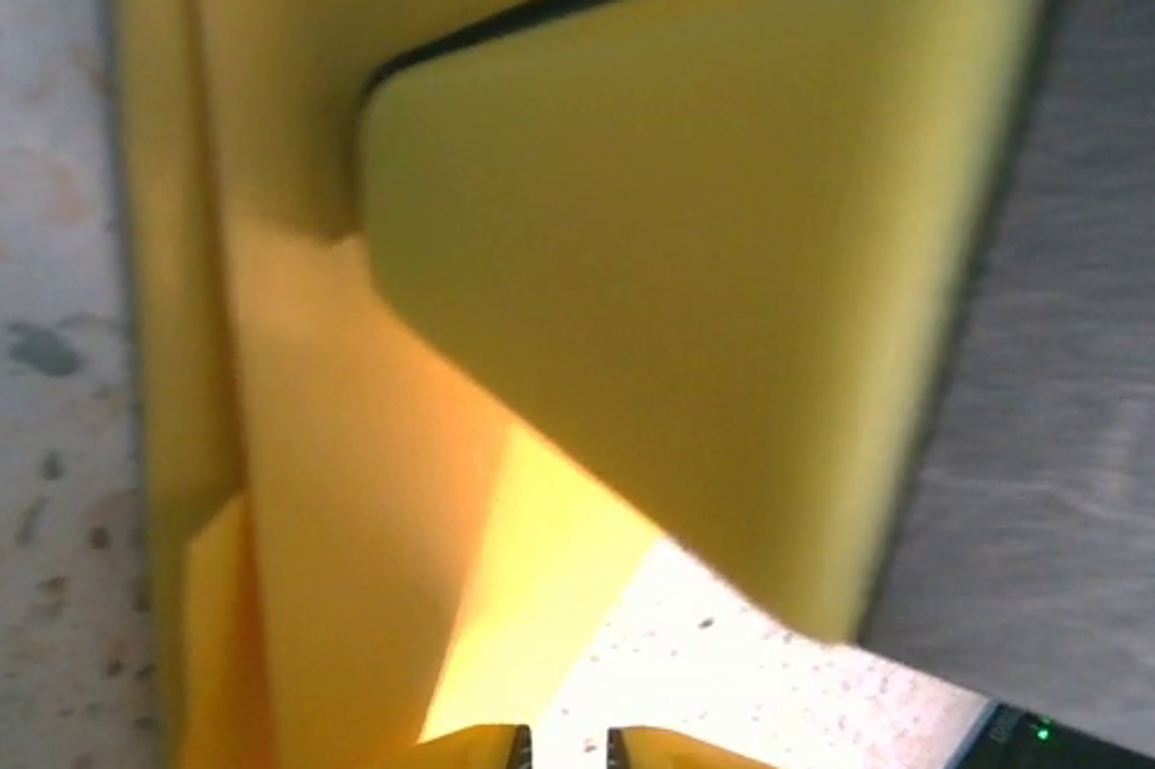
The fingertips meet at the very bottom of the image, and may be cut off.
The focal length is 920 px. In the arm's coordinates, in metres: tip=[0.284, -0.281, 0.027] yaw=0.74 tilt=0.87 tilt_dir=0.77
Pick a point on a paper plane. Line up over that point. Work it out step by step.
Paper plane: pixel (347, 481)
Going straight down, the gripper lands at: (461, 696)
Offset right in the image: about -0.013 m
Offset up in the image: about 0.033 m
Image right, in the arm's axes = (cos(yaw), sin(yaw)) = (cos(0.74), sin(0.74)) = (0.738, 0.674)
Image up, in the arm's axes = (-sin(yaw), cos(yaw)) = (-0.674, 0.738)
Move = offset right * image right + offset up * image up = -0.013 * (0.738, 0.674) + 0.033 * (-0.674, 0.738) = (-0.032, 0.016) m
Goal = tip + move = (0.284, -0.281) + (-0.032, 0.016) = (0.252, -0.265) m
Length of the move = sqrt((-0.032)^2 + 0.016^2) = 0.036 m
Lined up already (within 0.02 m)? 0.036 >= 0.02, so no
